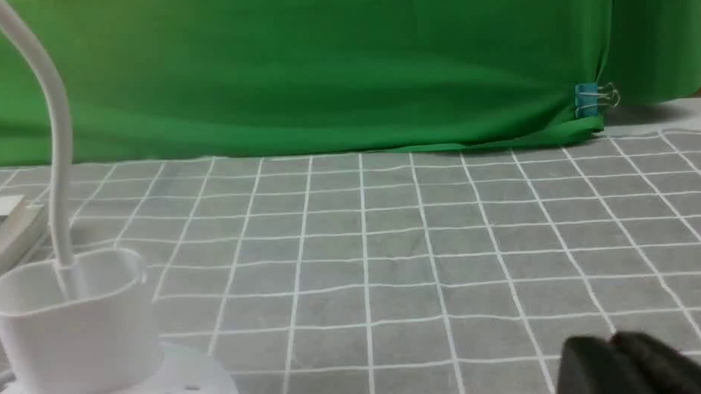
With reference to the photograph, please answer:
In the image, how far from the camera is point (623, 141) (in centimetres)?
67.5

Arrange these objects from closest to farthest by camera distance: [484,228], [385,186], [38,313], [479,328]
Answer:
[38,313] → [479,328] → [484,228] → [385,186]

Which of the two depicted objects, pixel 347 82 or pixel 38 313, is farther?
pixel 347 82

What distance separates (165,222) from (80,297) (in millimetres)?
219

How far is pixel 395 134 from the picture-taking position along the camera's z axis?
0.681 metres

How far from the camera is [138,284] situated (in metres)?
0.332

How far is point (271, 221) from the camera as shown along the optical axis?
0.559m

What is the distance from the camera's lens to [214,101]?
68.2cm

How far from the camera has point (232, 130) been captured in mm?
688

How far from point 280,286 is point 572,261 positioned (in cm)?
20.8

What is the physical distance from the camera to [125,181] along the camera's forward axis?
63.7cm

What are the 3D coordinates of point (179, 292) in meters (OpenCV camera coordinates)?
(-0.118, 0.066, 0.472)

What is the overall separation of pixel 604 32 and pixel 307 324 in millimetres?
429

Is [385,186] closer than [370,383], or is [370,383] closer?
[370,383]

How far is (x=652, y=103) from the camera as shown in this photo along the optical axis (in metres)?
0.710

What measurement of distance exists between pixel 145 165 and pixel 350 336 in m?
0.343

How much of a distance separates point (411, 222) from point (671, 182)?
0.235m

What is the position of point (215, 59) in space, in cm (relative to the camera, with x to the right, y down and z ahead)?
(-13.1, -13.4, 66.8)

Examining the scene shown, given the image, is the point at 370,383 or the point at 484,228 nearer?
the point at 370,383

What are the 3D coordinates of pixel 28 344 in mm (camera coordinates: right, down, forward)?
(-150, 69, 321)

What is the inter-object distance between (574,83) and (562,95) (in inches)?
0.68

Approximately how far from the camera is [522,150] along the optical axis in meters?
0.667

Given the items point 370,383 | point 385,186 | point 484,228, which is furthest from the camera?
point 385,186
